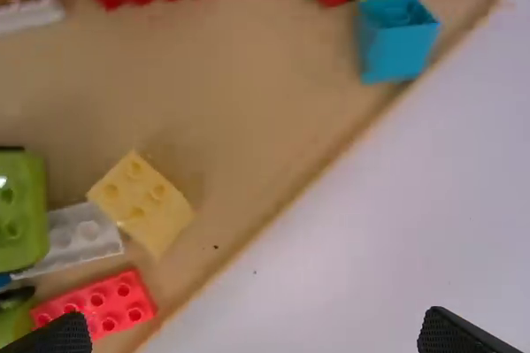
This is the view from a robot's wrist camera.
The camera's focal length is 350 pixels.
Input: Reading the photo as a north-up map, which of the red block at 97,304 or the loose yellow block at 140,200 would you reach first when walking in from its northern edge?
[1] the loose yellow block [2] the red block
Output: [1]
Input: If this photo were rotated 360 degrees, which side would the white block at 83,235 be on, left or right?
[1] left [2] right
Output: [1]
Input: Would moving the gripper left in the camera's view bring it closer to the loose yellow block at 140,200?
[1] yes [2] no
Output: [1]
